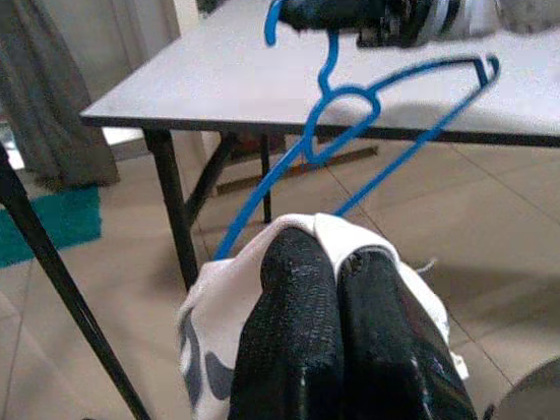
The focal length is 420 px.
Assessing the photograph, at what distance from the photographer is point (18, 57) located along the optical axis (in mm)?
1278

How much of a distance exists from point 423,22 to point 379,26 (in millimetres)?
32

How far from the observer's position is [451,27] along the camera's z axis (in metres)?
0.32

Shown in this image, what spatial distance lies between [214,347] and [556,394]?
0.41 m

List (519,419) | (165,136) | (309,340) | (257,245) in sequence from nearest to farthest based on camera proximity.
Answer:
(309,340)
(257,245)
(519,419)
(165,136)

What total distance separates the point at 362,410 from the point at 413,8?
30.8 cm

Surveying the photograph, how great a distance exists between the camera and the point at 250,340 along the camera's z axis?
0.07 meters

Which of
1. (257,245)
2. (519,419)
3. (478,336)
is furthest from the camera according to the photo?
(478,336)

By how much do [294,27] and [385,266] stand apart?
0.839 feet

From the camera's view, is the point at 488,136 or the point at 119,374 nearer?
the point at 488,136

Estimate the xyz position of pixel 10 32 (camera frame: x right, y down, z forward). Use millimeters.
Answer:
(-800, -529, 1237)

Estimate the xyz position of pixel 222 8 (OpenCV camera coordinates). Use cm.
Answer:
(-13.0, -45.0, 92.2)

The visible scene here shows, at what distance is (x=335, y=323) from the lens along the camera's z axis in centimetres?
6.4

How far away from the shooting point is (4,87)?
1.30 meters

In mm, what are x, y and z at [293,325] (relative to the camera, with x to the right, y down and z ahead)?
(2, 17, 61)

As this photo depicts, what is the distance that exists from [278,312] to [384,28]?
300 millimetres

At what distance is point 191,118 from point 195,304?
0.42 metres

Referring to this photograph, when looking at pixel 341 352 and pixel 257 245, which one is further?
pixel 257 245

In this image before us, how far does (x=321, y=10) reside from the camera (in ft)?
0.93

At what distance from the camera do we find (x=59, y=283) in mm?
555

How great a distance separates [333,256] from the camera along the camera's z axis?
3.16 inches

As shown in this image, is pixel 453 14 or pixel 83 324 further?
pixel 83 324

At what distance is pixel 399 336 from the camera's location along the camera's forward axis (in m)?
0.06
